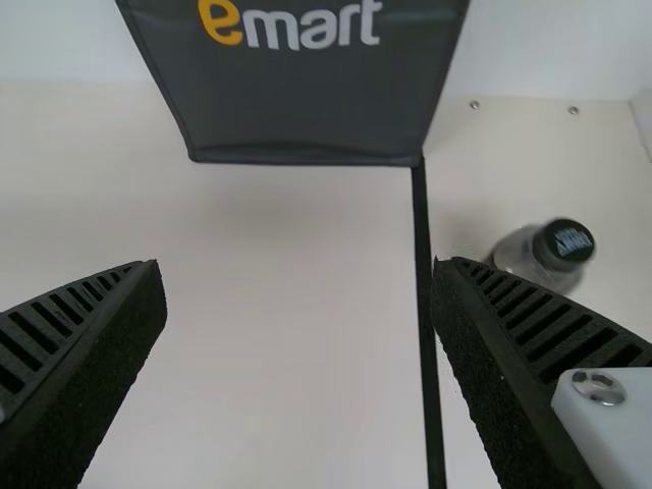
**Question:** What's the distance from my viewpoint to the bottle near <539, 254>? Measure in millimeters. Format: JSON
**Answer:** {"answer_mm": 298}

**Question:** How much distance lies between the spot at pixel <258, 138> and the bottle near <539, 254>, point to point? Measure in millimeters. Format: JSON
**Answer:** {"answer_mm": 326}

**Question:** Seen from the camera, which is farther off, the spot at pixel <84, 43> or the spot at pixel <69, 333>? Format: JSON
**Answer:** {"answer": "spot at pixel <84, 43>"}

**Question:** dist the spot at pixel <84, 43> to the spot at pixel <270, 454>? Measure in millimeters. Format: JSON
**Answer:** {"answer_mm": 553}

**Question:** distance from camera to the spot at pixel <206, 133>? Measure in millimeters. Format: JSON
**Answer:** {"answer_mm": 477}

